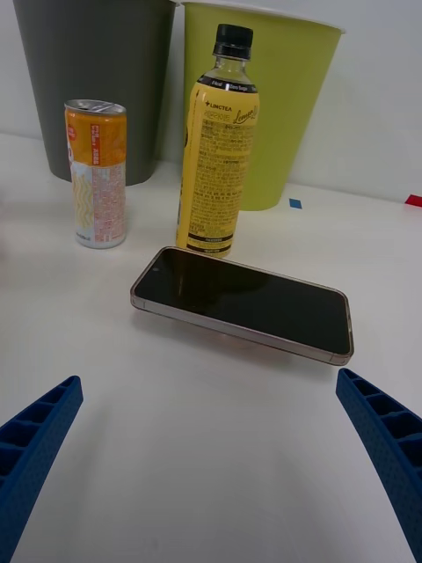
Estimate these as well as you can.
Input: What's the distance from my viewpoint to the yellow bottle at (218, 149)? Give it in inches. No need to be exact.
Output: 12 in.
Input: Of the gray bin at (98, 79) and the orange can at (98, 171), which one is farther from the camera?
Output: The gray bin.
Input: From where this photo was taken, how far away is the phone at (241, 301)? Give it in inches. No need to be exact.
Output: 10 in.
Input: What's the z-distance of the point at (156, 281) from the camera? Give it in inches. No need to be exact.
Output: 10 in.
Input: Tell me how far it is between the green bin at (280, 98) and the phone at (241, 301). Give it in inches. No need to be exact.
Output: 11 in.
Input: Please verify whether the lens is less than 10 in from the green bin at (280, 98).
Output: No.
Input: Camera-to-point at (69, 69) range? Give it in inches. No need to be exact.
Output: 16 in.
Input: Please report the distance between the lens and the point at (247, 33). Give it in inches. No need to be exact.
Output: 11 in.
